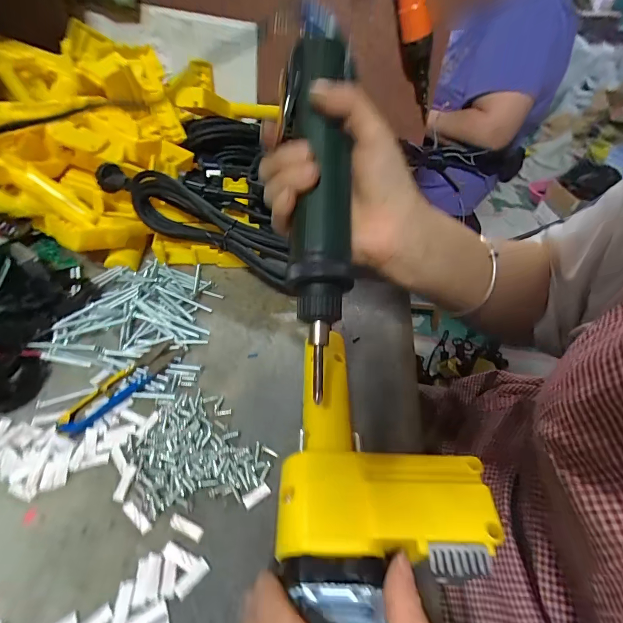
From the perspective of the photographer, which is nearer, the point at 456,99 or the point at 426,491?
the point at 426,491

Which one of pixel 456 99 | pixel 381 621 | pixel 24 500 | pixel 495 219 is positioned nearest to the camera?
pixel 381 621

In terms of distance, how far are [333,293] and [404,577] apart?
14.4cm

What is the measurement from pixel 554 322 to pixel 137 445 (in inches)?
13.95

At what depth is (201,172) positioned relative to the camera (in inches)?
19.71

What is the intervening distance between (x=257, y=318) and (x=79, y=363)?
15.6 cm

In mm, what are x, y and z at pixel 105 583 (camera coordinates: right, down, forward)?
(-114, 150, 194)

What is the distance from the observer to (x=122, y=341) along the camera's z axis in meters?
0.319

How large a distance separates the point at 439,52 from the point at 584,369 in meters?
0.544

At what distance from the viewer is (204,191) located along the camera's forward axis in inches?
16.15

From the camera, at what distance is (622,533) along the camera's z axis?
17.2cm

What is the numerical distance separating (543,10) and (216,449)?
1236 mm

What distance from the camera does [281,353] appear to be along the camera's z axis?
31.8 cm

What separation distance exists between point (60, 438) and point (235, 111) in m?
0.490

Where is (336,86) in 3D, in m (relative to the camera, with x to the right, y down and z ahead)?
(0.015, -0.135, 0.210)

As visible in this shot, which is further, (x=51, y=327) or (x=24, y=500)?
(x=51, y=327)

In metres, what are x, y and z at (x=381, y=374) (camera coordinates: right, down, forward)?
(0.063, 0.057, 0.316)

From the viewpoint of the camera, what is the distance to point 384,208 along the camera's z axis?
0.234m

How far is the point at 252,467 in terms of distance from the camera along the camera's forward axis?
240 mm

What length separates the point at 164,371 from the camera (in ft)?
0.960

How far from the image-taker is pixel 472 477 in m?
0.199

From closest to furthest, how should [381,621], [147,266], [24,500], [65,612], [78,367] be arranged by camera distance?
[381,621] < [65,612] < [24,500] < [78,367] < [147,266]
